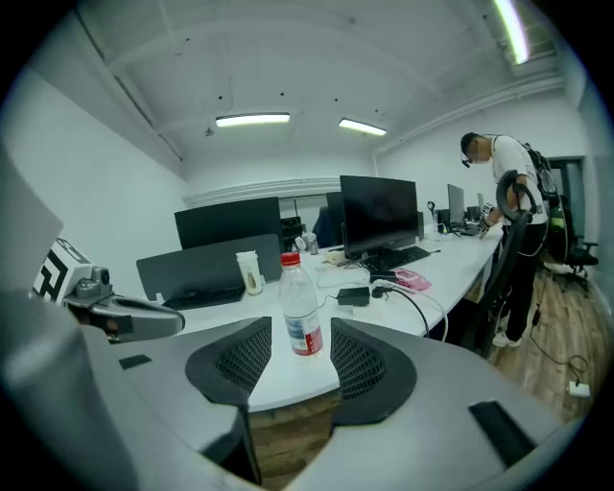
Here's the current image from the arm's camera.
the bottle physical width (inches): 2
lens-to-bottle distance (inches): 9
